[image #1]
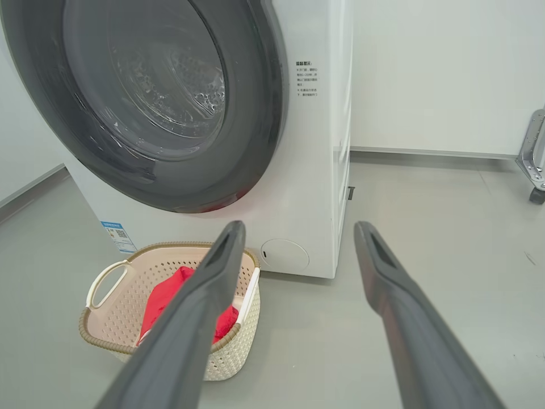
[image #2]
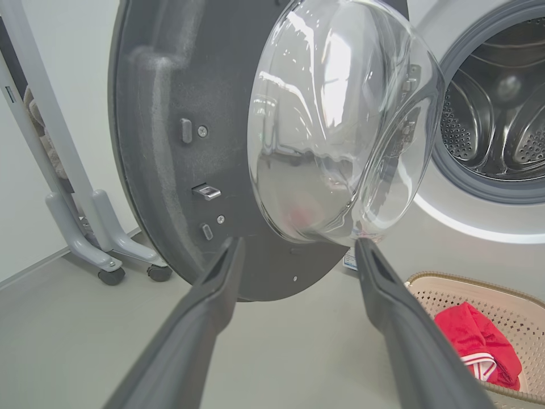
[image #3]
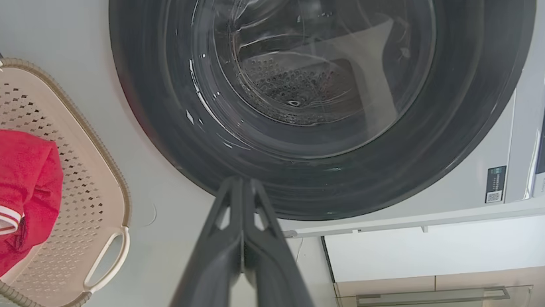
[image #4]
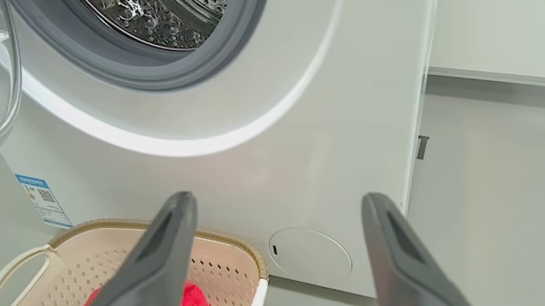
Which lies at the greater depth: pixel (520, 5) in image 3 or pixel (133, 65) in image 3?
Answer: Pixel (133, 65) in image 3.
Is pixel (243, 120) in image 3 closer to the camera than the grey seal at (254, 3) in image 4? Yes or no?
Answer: No.
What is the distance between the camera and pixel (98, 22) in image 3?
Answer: ~37.4 centimeters.
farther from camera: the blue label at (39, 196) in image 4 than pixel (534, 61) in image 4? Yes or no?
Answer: No.
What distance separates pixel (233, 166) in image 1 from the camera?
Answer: ~43.3 centimeters.
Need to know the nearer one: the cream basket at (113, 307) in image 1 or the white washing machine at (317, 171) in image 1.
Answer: The white washing machine.
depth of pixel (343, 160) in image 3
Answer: ~42.6 centimeters.
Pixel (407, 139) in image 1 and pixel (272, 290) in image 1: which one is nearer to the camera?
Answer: Pixel (272, 290) in image 1.
